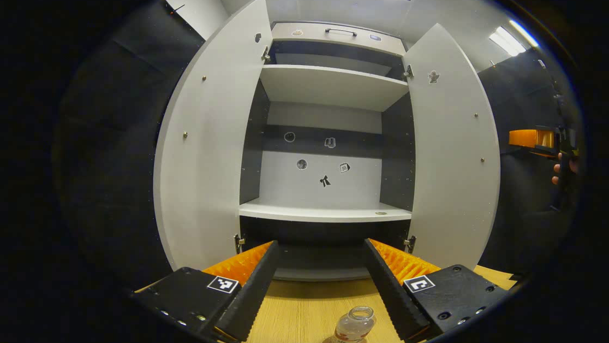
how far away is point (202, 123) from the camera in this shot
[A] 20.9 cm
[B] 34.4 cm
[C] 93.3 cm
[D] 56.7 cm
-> A
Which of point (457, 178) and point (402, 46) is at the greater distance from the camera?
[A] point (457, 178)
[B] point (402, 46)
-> B
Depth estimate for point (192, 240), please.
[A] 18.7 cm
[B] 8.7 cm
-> A
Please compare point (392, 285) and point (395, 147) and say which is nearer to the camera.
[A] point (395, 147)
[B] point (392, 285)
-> B
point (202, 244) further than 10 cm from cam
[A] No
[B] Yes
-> B
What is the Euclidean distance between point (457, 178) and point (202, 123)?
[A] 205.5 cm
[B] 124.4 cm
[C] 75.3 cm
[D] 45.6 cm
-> D
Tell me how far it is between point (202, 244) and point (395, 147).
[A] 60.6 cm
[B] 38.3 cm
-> A
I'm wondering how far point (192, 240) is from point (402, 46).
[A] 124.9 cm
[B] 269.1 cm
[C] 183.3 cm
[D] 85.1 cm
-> D
